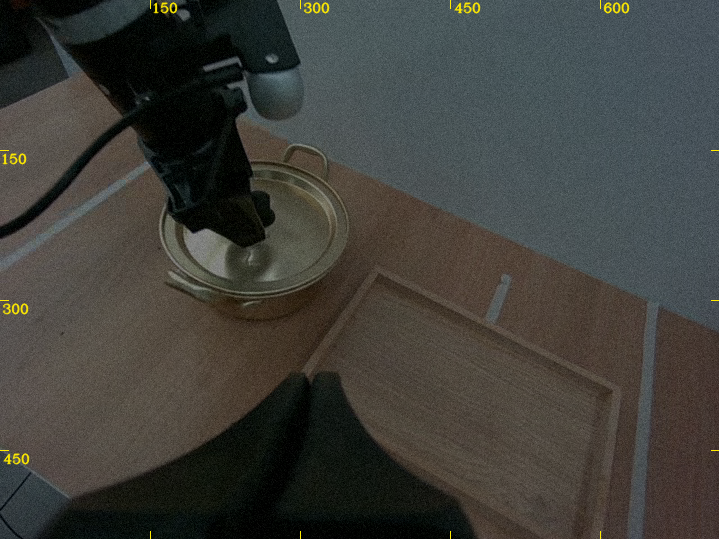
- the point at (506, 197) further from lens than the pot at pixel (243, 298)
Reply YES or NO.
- YES
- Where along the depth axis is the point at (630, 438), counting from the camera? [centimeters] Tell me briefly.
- Estimated at 39.2 centimeters.
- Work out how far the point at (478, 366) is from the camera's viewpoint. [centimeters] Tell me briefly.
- Somewhere near 40.9 centimeters.
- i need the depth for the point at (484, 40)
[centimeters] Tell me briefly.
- Roughly 38.9 centimeters.
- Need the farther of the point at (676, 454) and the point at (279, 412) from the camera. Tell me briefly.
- The point at (676, 454) is deeper.
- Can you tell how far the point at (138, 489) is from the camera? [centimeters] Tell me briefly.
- Estimated at 5.4 centimeters.
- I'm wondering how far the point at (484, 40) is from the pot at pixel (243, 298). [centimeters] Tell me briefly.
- Around 31.1 centimeters, point to point.
